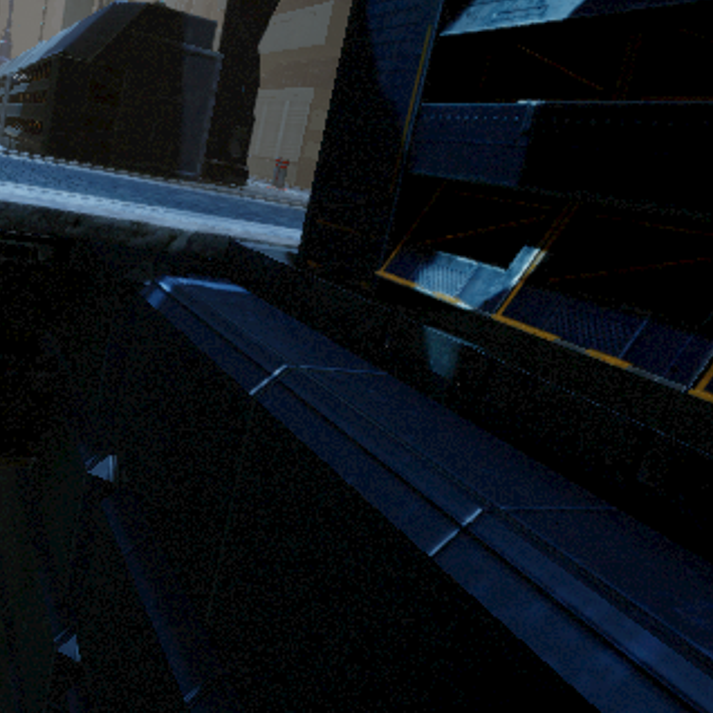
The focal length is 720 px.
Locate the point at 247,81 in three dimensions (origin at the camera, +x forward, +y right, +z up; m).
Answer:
(9.43, -1.50, 3.79)

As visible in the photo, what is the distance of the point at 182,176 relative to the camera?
875cm

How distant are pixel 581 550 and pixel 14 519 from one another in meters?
4.55

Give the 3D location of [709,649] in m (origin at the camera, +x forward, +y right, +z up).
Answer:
(1.10, 0.44, -0.37)

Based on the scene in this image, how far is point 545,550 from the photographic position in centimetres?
126

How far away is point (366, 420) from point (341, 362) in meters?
0.49

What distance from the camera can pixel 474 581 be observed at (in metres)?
1.25

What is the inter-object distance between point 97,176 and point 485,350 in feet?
16.2

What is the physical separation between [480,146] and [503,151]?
0.08 metres

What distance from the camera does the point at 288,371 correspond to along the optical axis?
1920mm

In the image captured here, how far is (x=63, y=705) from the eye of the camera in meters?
3.26

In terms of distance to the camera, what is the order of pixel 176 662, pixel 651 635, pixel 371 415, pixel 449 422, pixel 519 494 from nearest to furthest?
pixel 651 635
pixel 519 494
pixel 371 415
pixel 449 422
pixel 176 662

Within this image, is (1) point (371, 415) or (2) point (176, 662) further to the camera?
(2) point (176, 662)

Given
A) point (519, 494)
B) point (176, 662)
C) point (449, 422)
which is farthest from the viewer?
point (176, 662)

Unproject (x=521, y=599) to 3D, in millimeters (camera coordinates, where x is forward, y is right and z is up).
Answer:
(1195, 231, -358)

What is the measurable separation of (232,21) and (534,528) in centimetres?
954

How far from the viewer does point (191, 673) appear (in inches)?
86.0

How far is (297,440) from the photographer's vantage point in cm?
170

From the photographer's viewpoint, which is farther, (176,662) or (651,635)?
(176,662)

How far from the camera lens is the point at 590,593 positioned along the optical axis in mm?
1164

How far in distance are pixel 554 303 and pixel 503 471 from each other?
0.42m

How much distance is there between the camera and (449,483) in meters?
1.43

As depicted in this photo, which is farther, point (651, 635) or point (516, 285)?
point (516, 285)
